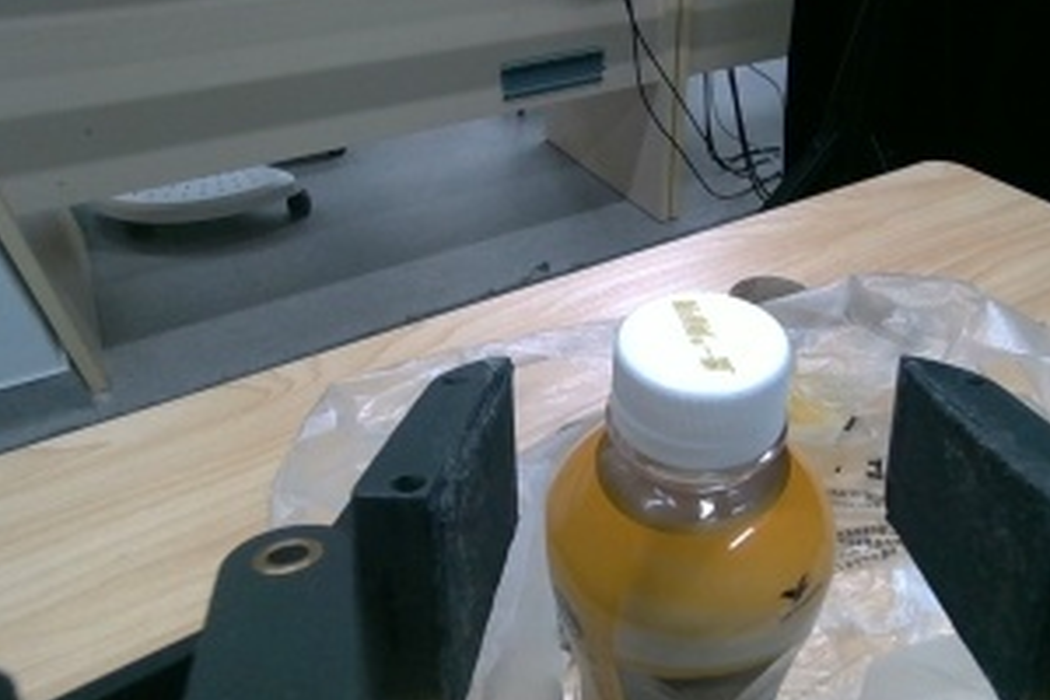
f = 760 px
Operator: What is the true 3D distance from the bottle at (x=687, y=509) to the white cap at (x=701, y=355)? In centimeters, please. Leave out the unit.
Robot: 2.7
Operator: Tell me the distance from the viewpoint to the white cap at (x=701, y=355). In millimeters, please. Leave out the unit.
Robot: 123
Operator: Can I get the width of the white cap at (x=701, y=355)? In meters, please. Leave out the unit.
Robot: 0.028
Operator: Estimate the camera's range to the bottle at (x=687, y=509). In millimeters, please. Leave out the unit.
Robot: 130
